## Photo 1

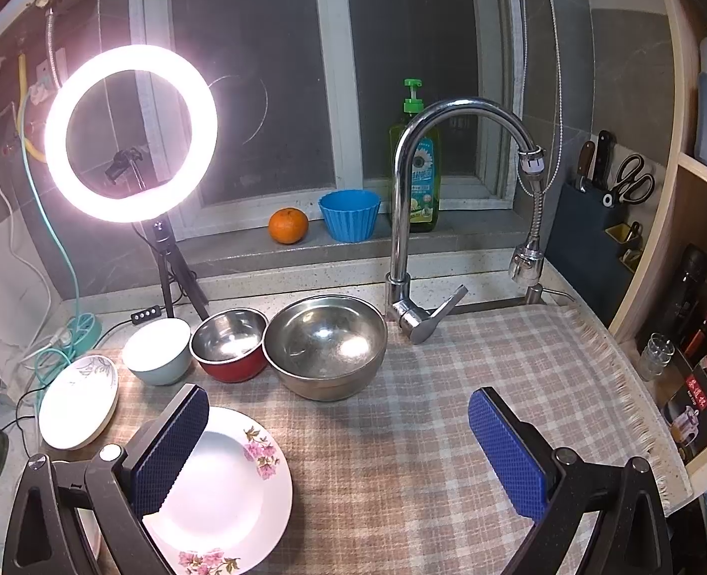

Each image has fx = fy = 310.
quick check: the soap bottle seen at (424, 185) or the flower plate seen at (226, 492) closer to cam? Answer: flower plate
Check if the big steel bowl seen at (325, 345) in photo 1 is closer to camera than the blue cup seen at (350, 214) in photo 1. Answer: yes
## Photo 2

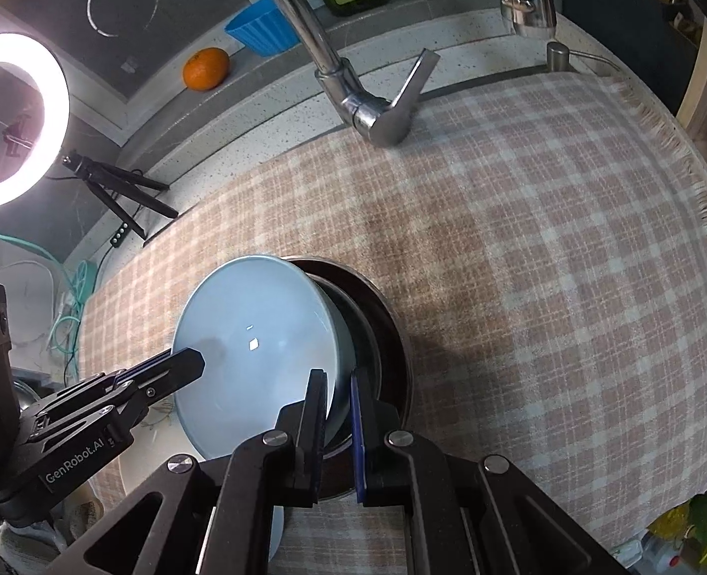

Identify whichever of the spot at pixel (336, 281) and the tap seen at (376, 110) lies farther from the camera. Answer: tap seen at (376, 110)
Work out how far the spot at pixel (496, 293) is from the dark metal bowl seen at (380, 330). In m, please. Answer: 0.104
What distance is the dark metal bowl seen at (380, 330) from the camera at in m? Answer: 0.150
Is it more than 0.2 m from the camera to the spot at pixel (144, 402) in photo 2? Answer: no
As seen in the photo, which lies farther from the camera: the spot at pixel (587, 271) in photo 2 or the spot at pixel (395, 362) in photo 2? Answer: spot at pixel (587, 271) in photo 2
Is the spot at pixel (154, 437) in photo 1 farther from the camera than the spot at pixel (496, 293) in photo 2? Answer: no
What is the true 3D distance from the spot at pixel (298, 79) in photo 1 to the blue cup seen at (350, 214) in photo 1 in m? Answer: 0.291
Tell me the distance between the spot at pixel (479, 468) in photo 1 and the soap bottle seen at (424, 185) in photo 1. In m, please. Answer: 0.445
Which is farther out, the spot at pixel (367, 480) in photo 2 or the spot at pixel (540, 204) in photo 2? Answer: spot at pixel (540, 204) in photo 2
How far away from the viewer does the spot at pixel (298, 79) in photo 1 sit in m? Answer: 0.485
